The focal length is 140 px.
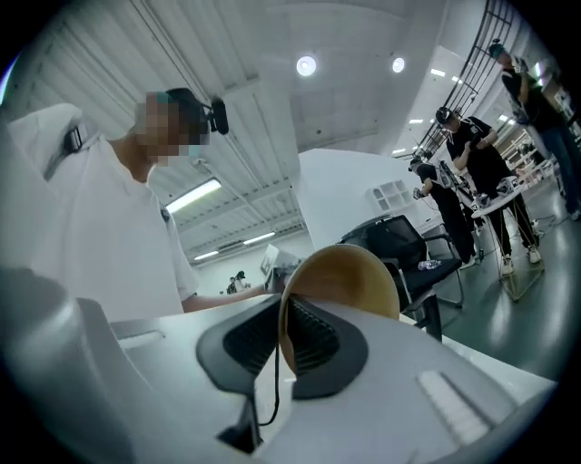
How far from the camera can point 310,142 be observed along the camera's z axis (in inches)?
228.16

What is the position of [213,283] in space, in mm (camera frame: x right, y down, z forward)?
(-3436, 2654, 5891)

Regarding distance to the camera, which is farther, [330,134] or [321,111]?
[330,134]

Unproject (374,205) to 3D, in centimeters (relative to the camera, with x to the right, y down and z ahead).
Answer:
(192.9, -49.5, 265.7)

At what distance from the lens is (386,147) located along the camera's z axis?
251.49 inches

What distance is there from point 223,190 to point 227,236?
102.70 inches

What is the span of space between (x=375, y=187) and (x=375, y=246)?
84.31 inches

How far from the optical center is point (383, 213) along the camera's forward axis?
8.191 feet

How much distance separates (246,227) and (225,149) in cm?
310.0

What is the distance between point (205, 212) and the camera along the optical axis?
309.8 centimetres

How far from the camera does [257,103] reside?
1.317 m

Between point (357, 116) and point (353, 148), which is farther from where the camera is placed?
point (353, 148)

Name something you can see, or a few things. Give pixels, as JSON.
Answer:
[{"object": "bowl", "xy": [350, 270]}]

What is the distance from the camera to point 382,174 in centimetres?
289.1

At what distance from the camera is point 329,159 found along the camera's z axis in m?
3.257

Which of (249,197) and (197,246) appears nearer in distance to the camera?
(249,197)

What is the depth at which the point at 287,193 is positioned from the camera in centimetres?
344.1

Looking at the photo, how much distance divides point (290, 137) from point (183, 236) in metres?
4.291
